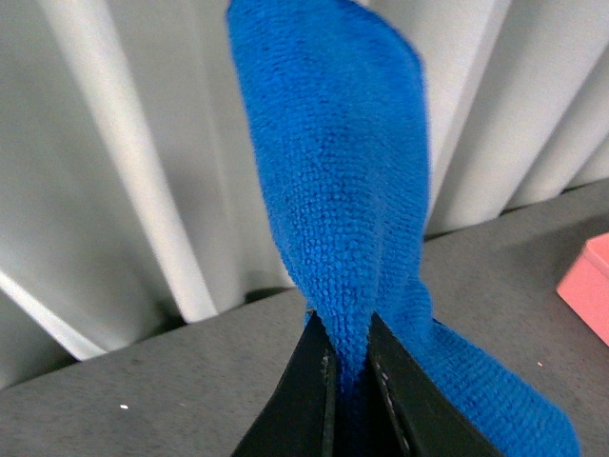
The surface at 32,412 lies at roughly 44.1 centimeters from the camera.
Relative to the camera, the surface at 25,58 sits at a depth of 25.5 centimeters.
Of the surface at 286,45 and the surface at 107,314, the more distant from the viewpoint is the surface at 107,314.
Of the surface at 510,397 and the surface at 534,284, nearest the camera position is the surface at 510,397.
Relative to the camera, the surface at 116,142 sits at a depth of 29.6 centimeters.
